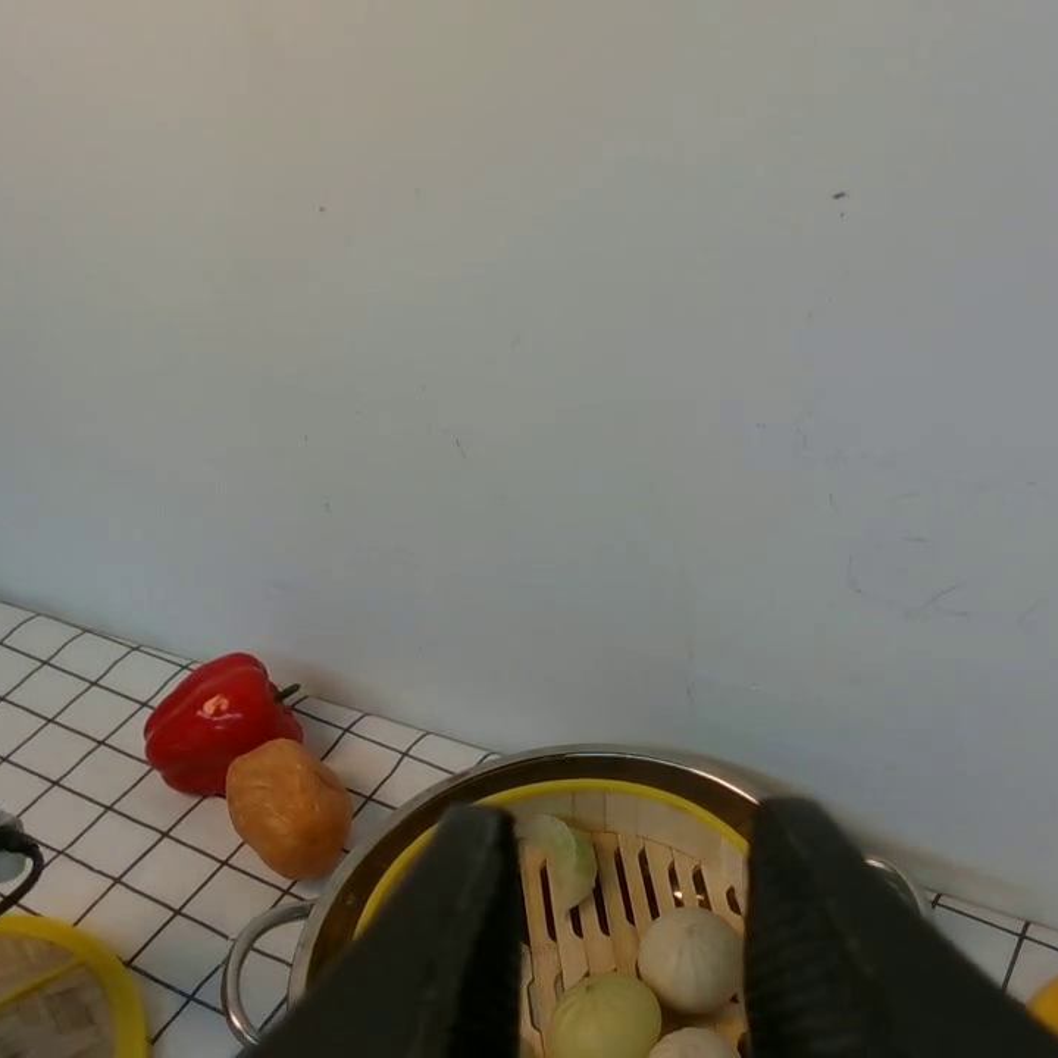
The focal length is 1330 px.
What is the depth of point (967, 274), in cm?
53.5
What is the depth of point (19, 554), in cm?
99.0
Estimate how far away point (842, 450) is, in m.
0.611
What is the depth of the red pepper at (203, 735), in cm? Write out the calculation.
Real size ≈ 8.5 cm
Opposite edges: (156, 768), (274, 687)
Size in pixels = √((274 - 156)² + (768 - 687)²) = 143 px
Depth = focal length · real size / size in pixels = 1330 · 8.5 / 143 = 79.1 cm
